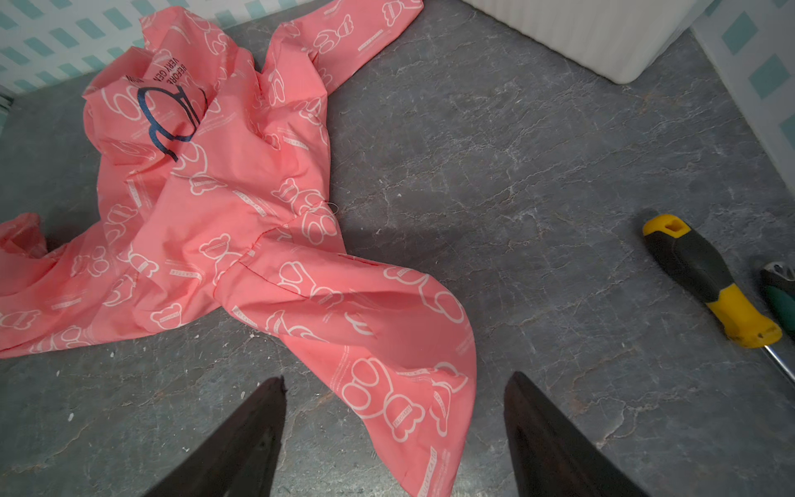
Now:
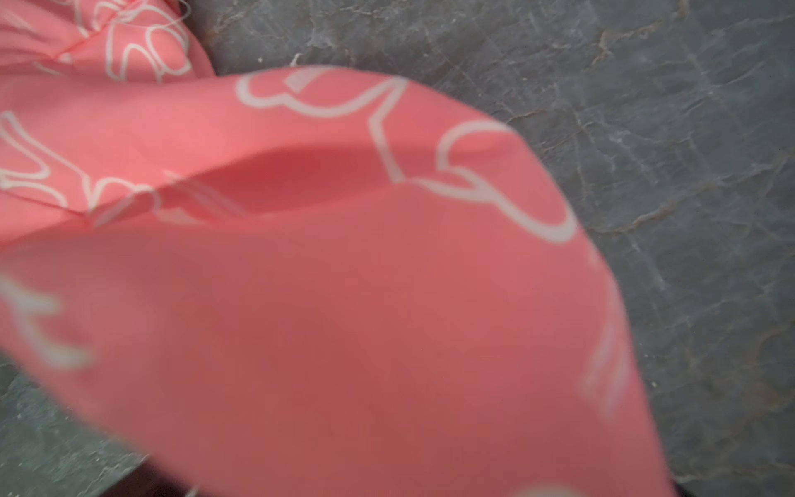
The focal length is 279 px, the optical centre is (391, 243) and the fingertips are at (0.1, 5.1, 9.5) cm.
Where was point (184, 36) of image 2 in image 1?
[334, 218]
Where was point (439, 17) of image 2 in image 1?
[443, 223]
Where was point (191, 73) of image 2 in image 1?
[336, 235]
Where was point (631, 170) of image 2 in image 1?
[521, 299]
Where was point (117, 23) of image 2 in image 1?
[308, 213]
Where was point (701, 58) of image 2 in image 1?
[547, 256]
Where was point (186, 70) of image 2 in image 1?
[335, 234]
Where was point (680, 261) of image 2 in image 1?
[541, 341]
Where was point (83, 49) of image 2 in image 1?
[293, 222]
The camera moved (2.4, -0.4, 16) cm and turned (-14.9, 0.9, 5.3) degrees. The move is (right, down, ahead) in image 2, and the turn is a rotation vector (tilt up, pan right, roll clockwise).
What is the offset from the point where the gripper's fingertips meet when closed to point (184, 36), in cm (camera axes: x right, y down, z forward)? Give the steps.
In image 1: (334, 218)
Lens distortion: small
With the camera's turn undone = (334, 218) rotated by (14.9, -0.9, -5.3) degrees = (320, 147)
Disparity in x = 320 − 184 = 136 px
Pixels from centre = 320 − 391 = -71 px
Depth = (focal length × move right − pixels from centre × move ahead) ÷ disparity = (279 × 2.4 − (-71) × 16) ÷ 136 = (669.6 − (-1136)) ÷ 136 = 1805.6 ÷ 136 = 13.3 cm
Right of the camera ≈ -9.9 cm
Down from the camera ≈ -9.2 cm
From the fingertips = (right, down, depth) − fingertips = (-9.9, -9.2, 13.3) − (0.1, 5.1, 9.5) = (-10.0, -14.3, 3.8) cm
Would the fingertips close on that exact spot? no
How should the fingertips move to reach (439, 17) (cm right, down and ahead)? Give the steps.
In image 1: (443, 223)
Lens distortion: small
With the camera's turn undone = (443, 223) rotated by (14.9, -0.9, -5.3) degrees = (436, 142)
Disparity in y = 142 − 17 = 125 px
Pixels from centre = 142 − 243 = -101 px
Depth = (focal length × move down − pixels from centre × move ahead) ÷ disparity = (279 × (-0.4) − (-101) × 16) ÷ 125 = (-111.6 − (-1616)) ÷ 125 = 1504.4 ÷ 125 = 12.0 cm
Right of the camera ≈ 2.1 cm
Down from the camera ≈ -9.0 cm
From the fingertips = (right, down, depth) − fingertips = (2.1, -9.0, 12.0) − (0.1, 5.1, 9.5) = (2.0, -14.1, 2.5) cm
Would the fingertips close on that exact spot? no
